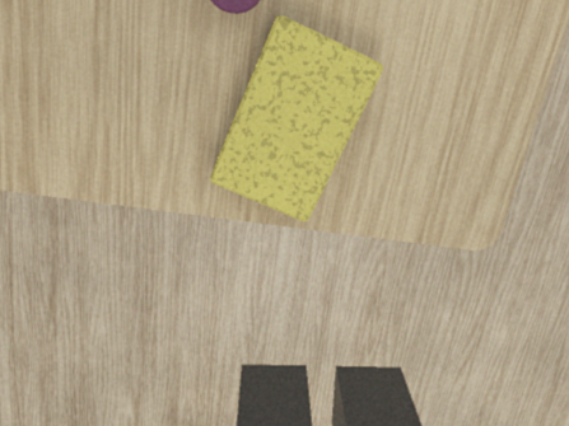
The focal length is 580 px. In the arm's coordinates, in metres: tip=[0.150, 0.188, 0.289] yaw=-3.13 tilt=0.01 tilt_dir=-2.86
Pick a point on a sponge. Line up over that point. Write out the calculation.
Sponge: pixel (294, 118)
Where the gripper would land: (281, 128)
Gap right in the picture ≈ 0.009 m
Gap up in the picture ≈ 0.006 m
Picture right, in the arm's axes = (cos(yaw), sin(yaw)) = (cos(-3.13), sin(-3.13)) = (-1.000, -0.012)
Picture up, in the arm's axes = (-sin(yaw), cos(yaw)) = (0.012, -1.000)
Move = gap right × picture right + gap up × picture up = 0.009 × (-1.000, -0.012) + 0.006 × (0.012, -1.000) = (-0.009, -0.006) m
New position = tip + move = (0.150, 0.188) + (-0.009, -0.006) = (0.141, 0.182) m
Distance to move = √((-0.009)² + (-0.006)²) = 0.011 m
Already lined up (within 0.02 m)? 0.011 < 0.02, so yes
